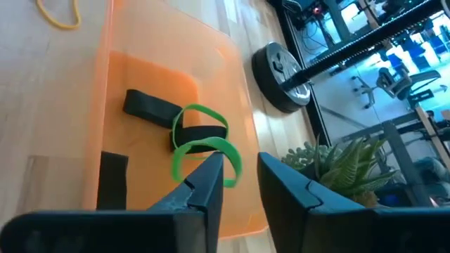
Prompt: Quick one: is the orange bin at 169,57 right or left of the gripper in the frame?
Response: Left.

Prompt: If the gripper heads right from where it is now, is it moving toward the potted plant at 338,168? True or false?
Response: True.

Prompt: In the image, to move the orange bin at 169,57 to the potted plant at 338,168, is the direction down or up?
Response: Down.

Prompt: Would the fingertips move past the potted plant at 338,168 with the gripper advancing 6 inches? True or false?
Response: True.

